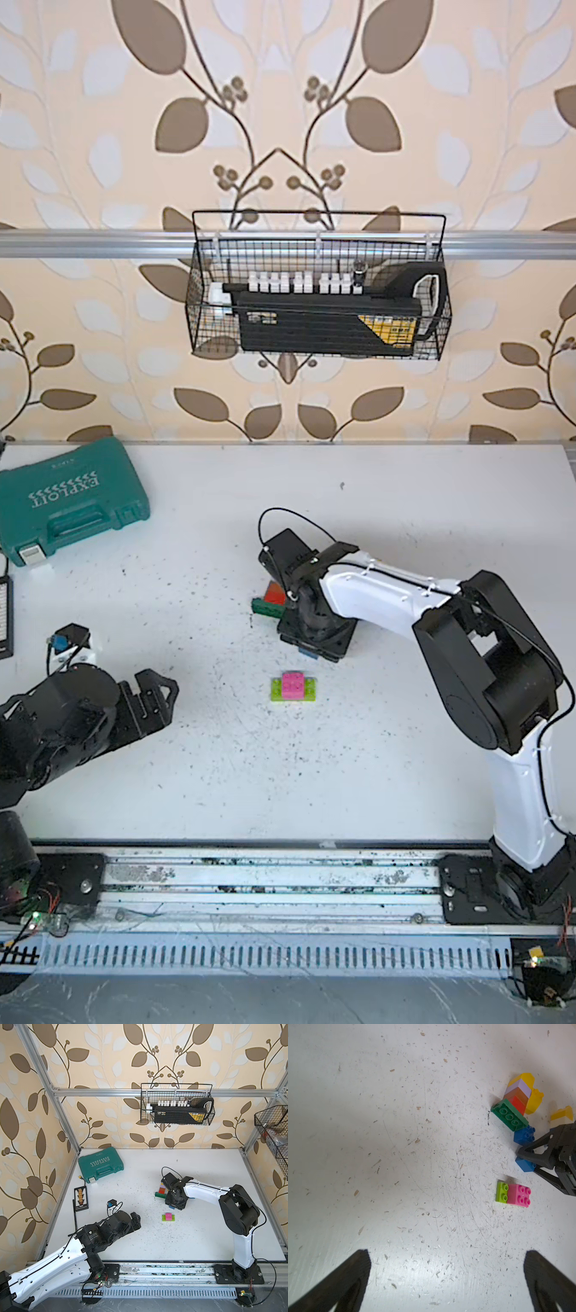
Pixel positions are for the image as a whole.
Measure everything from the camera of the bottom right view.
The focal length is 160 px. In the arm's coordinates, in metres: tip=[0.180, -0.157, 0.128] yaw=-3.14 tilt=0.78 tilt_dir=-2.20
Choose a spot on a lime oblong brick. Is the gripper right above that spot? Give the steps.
Lime oblong brick: pixel (501, 1192)
Where the gripper would land: (398, 1225)
Offset right in the image ≈ 0.168 m
Offset up in the image ≈ 0.036 m
Image right, in the arm's axes = (cos(yaw), sin(yaw)) = (cos(-3.14), sin(-3.14)) = (-1.000, -0.002)
Image up, in the arm's axes = (-sin(yaw), cos(yaw)) = (0.002, -1.000)
Move = offset right * image right + offset up * image up = 0.168 * (-1.000, -0.002) + 0.036 * (0.002, -1.000) = (-0.168, -0.036) m
Goal = tip + move = (0.180, -0.157) + (-0.168, -0.036) = (0.012, -0.193) m
Length of the move = sqrt((-0.168)^2 + (-0.036)^2) = 0.172 m
Lined up (within 0.02 m)? 0.172 >= 0.02, so no
